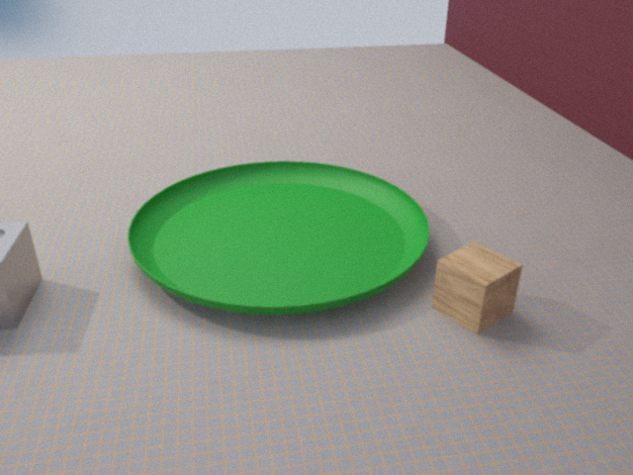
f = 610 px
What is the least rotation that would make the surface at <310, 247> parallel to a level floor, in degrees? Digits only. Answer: 0
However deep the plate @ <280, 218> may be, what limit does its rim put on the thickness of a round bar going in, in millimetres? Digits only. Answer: 273
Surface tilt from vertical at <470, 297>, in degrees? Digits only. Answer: 0
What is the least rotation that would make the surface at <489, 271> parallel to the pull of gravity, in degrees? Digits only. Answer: 90
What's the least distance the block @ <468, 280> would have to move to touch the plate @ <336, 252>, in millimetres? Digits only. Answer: 28
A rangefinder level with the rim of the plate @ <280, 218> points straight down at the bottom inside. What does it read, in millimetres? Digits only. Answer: 18
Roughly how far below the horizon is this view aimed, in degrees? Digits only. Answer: 30
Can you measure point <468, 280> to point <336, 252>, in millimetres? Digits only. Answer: 141
